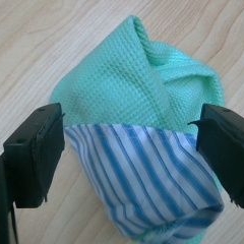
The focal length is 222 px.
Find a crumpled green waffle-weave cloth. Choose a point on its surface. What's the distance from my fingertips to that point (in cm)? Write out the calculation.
Where the fingertips would meet: pixel (134, 125), depth ≈ 11.2 cm
Crumpled green waffle-weave cloth: pixel (138, 80), depth ≈ 12.0 cm
Ahead = object depth − fingertip depth = 12.0 − 11.2 = 0.8 cm
Right of the fingertips ≈ 0.3 cm
Down from the fingertips ≈ -2.4 cm
Total distance = √(ahead² + right² + down²) = √(0.8² + 0.3² + (-2.4)²) = 2.5 cm
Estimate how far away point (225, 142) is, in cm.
8.5
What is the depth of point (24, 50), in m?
0.18
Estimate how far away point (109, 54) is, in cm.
12.5
